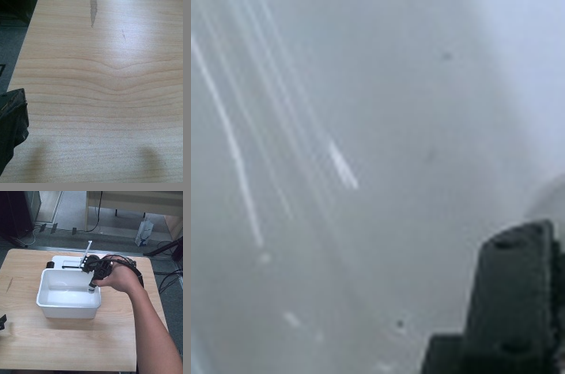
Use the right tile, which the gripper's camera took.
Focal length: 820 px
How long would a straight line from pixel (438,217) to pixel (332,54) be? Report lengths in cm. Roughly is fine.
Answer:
6 centimeters
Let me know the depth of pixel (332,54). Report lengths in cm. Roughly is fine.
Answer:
28 centimeters
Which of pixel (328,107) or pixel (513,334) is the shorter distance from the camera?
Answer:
pixel (513,334)
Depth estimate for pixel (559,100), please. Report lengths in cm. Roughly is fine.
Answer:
27 centimeters
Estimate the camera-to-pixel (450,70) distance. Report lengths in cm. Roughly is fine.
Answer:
27 centimeters
